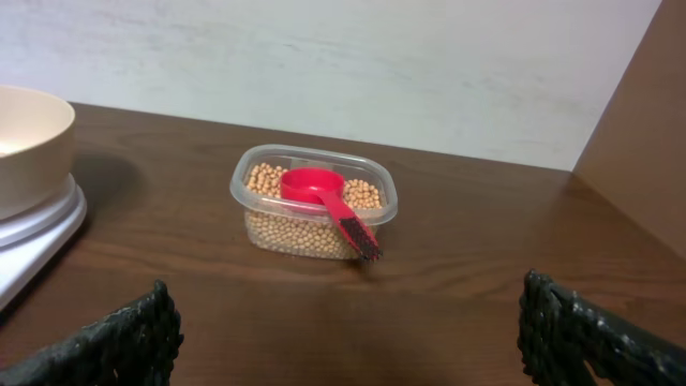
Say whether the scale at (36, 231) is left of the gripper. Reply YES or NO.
YES.
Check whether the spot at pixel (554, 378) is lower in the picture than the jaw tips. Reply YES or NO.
YES.
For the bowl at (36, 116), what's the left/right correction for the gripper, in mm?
288mm to the left, roughly.
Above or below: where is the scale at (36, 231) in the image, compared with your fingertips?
The scale at (36, 231) appears above the fingertips in the image.
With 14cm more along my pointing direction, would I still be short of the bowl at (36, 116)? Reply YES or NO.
YES.
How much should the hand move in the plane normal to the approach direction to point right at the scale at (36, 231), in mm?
It's 245mm to the left and 73mm down in the gripper's frame.
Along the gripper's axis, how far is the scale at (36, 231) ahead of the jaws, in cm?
About 16.5cm.
